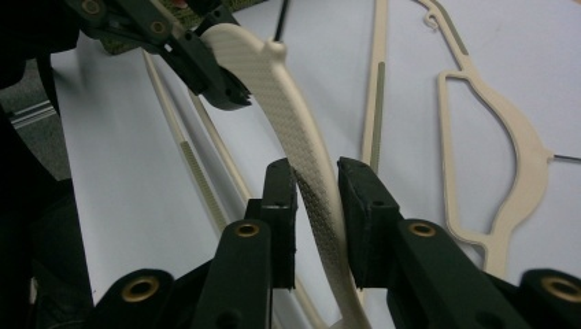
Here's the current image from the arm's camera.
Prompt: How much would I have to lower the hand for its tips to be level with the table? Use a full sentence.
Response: The fingertips are 3.6 inches off the table.

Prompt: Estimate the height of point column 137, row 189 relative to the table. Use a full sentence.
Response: Relative to the table, the height of point column 137, row 189 is 0.0 inches.

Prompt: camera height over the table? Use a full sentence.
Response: The camera is 7.5 inches above the table.

